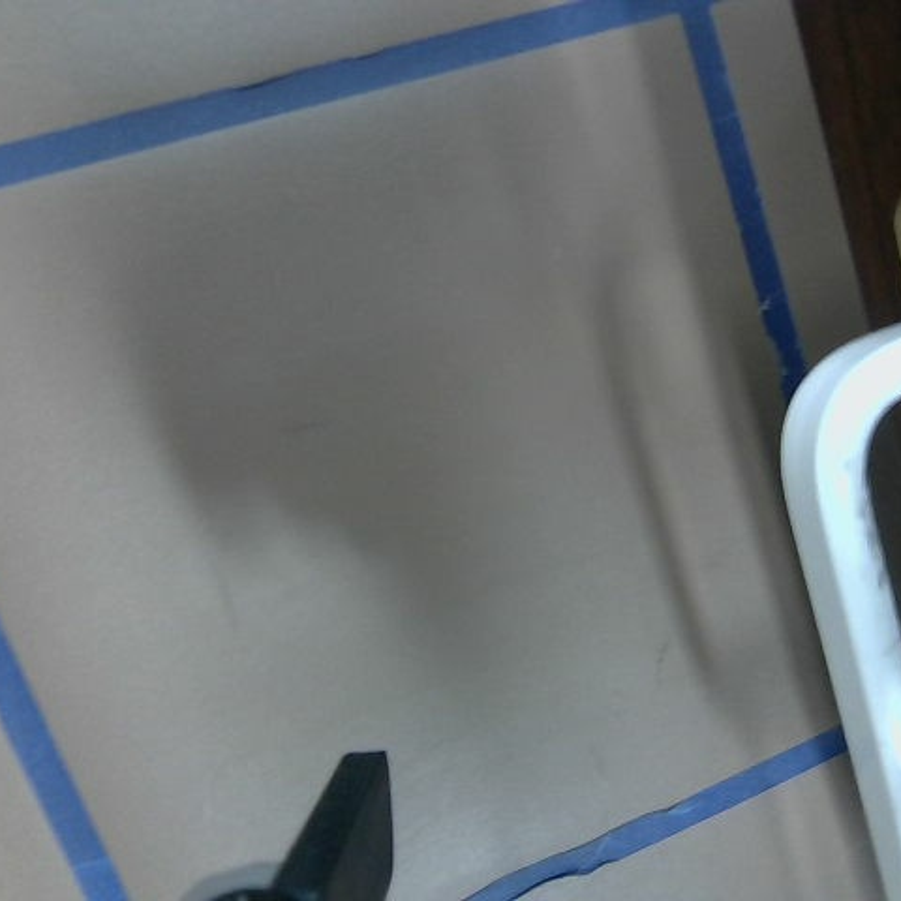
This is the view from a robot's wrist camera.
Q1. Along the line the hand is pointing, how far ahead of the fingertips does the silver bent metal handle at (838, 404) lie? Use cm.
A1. 0.6 centimetres

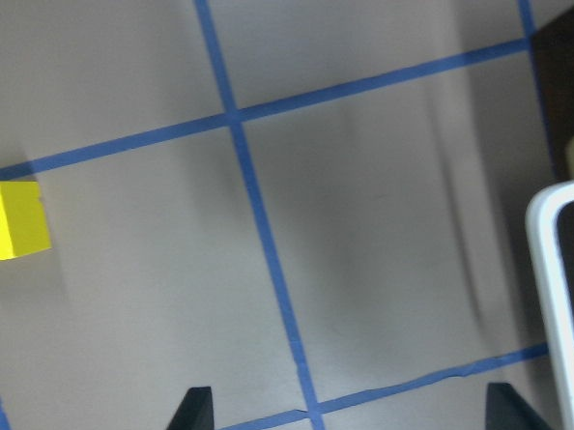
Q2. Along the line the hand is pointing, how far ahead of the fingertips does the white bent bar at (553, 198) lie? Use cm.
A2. 6.1 centimetres

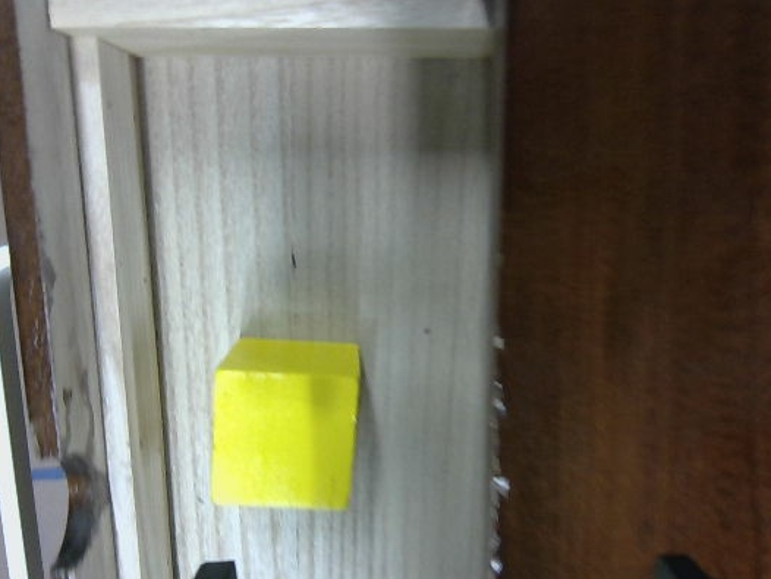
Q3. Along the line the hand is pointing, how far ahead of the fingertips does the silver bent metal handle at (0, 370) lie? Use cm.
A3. 8.8 centimetres

